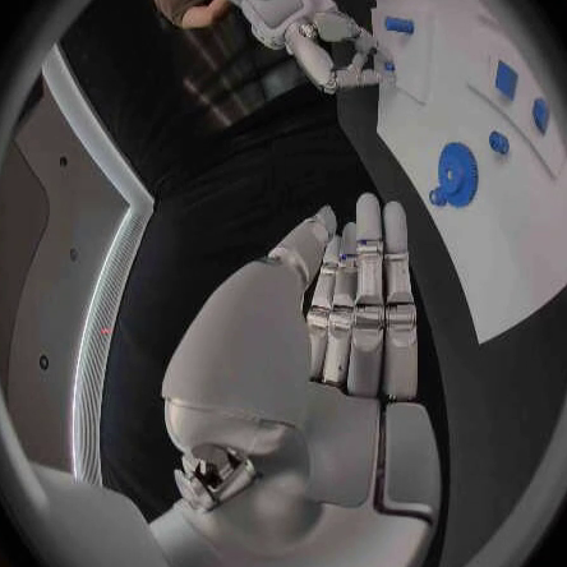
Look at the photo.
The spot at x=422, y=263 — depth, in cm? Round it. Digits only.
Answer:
25
